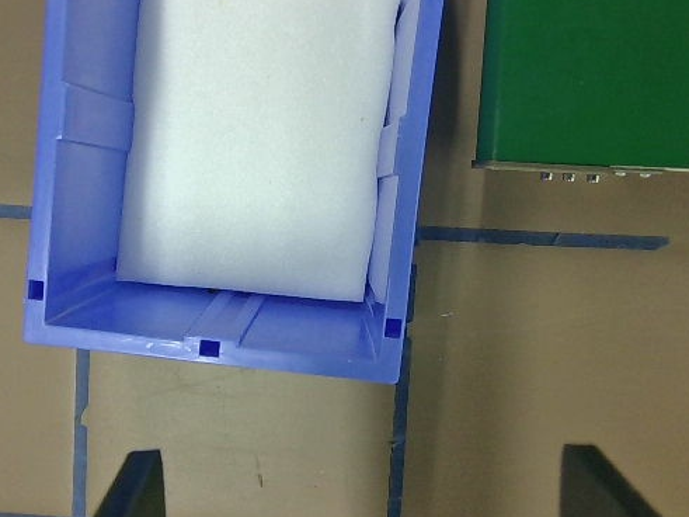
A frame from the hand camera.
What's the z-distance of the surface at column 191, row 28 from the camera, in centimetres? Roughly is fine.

roughly 42 cm

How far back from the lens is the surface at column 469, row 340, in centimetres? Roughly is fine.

roughly 48 cm

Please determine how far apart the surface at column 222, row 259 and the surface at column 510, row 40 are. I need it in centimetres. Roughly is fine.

roughly 23 cm

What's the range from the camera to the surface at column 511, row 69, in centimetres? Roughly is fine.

roughly 39 cm

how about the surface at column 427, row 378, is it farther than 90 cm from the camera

no

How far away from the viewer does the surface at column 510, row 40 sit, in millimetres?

roughly 385 mm

